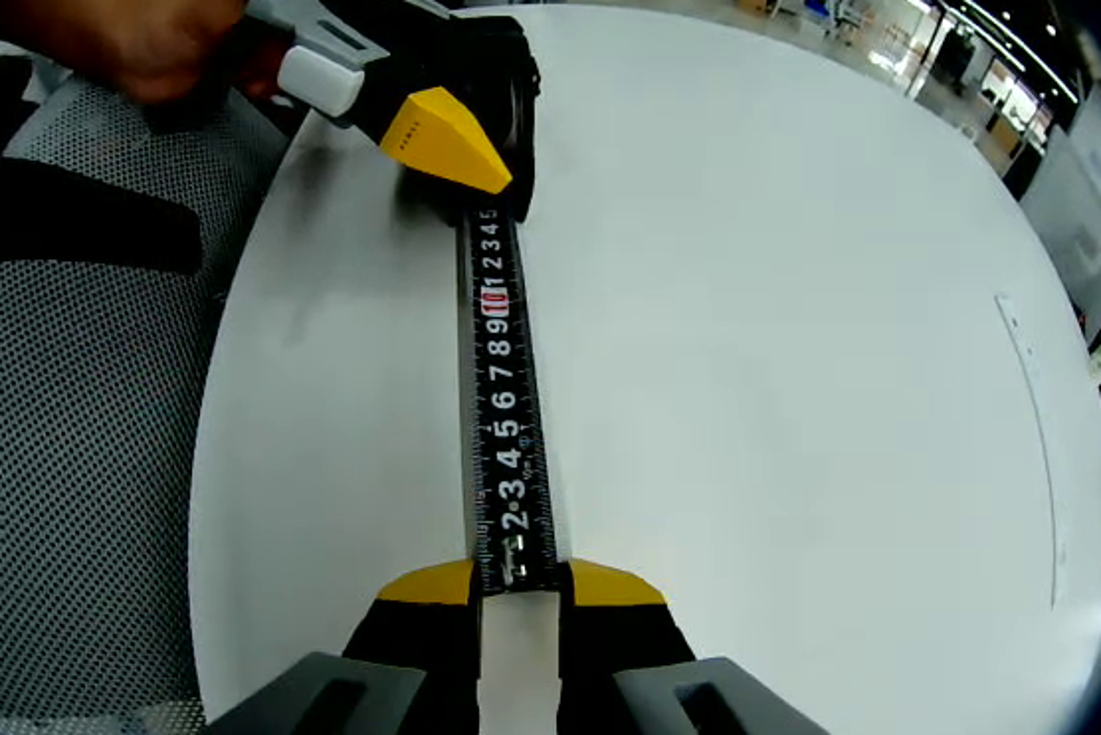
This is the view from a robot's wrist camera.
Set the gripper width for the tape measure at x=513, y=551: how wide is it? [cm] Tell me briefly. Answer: Probably around 2.1 centimeters.
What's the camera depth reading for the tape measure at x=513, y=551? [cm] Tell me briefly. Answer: Approximately 10.8 centimeters.
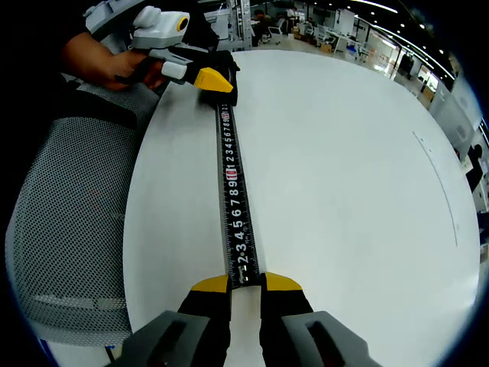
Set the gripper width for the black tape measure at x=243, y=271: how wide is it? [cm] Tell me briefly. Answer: Probably around 2.2 centimeters.
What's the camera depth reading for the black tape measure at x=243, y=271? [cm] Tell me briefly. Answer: Approximately 10.8 centimeters.
